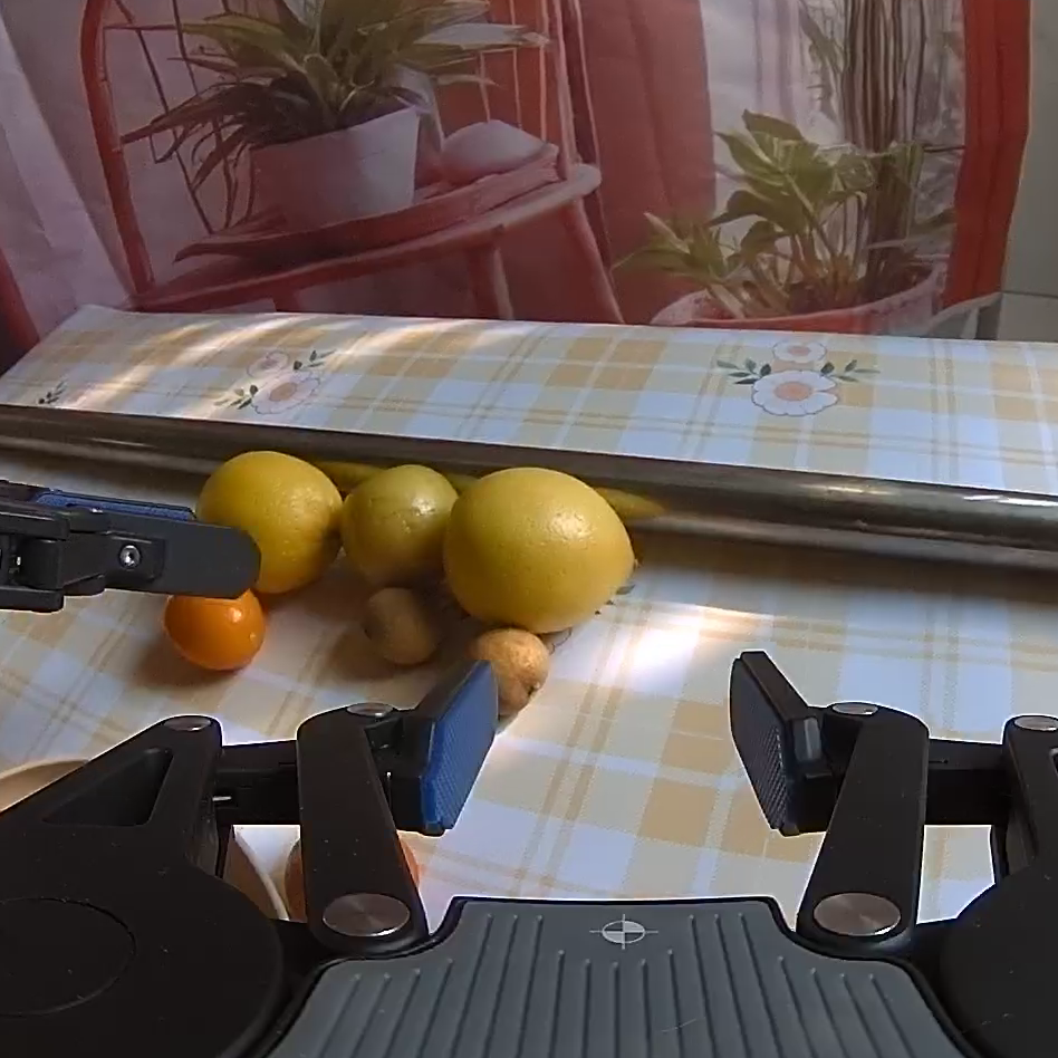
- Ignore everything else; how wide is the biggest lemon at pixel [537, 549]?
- Approx. 61mm
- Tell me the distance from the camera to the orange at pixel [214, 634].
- Approx. 272mm
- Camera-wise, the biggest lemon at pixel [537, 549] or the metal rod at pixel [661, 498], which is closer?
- The biggest lemon
